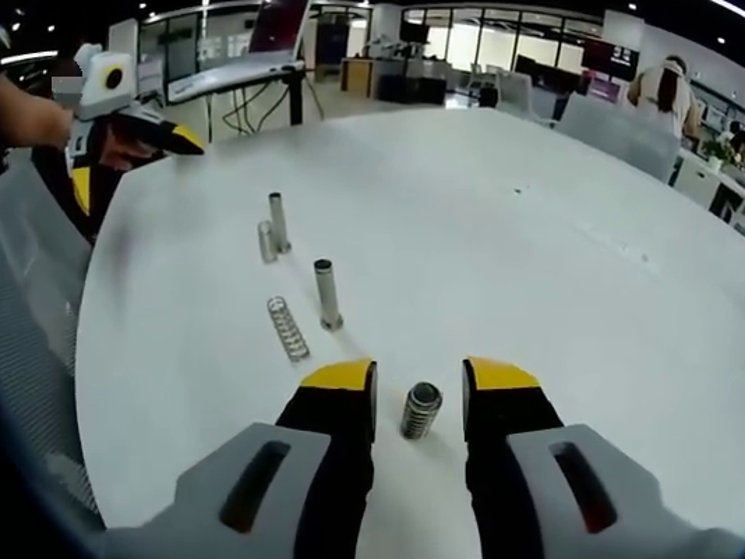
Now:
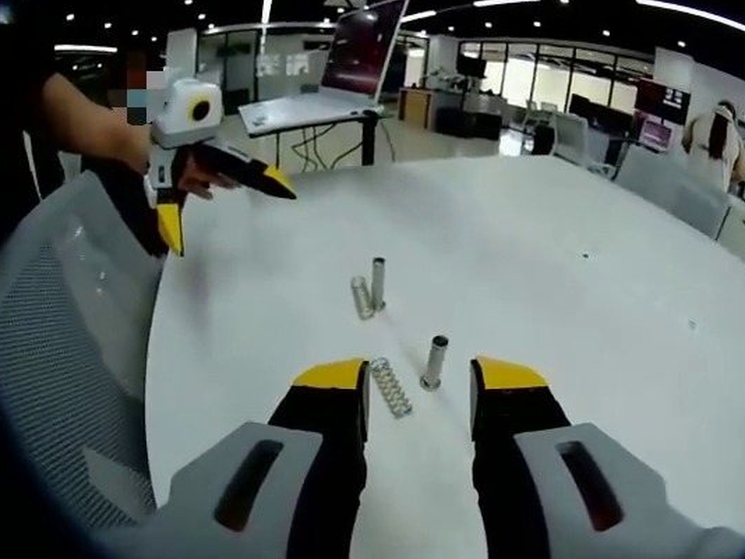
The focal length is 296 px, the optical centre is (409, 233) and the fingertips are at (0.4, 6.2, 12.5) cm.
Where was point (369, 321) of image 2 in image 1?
[273, 264]
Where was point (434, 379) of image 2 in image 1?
[334, 317]
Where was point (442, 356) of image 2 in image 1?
[333, 284]
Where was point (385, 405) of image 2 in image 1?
[283, 349]
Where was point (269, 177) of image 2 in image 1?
[178, 135]
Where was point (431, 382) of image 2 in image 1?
[332, 321]
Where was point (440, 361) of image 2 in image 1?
[332, 292]
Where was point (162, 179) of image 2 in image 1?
[79, 147]
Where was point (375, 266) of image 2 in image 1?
[272, 203]
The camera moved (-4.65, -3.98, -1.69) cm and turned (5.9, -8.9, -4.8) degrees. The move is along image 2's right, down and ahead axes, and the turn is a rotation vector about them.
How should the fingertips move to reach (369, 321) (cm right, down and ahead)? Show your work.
Match in image 1: (273, 264)
Lens distortion: too large to triangulate
Depth ≈ 27.4 cm
Right of the camera ≈ -3.9 cm
Down from the camera ≈ 8.5 cm
Offset = (right, down, depth) - fingertips = (-3.9, 8.5, 27.4) - (0.4, 6.2, 12.5) = (-4.3, 2.3, 14.9) cm
Is that point where the fingertips would close? no
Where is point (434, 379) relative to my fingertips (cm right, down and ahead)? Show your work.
Match in image 1: (334, 317)
Lens distortion: too large to triangulate
Depth ≈ 20.9 cm
Right of the camera ≈ 1.9 cm
Down from the camera ≈ 11.4 cm
Offset = (right, down, depth) - fingertips = (1.9, 11.4, 20.9) - (0.4, 6.2, 12.5) = (1.5, 5.2, 8.4) cm
Is that point where the fingertips would close? no
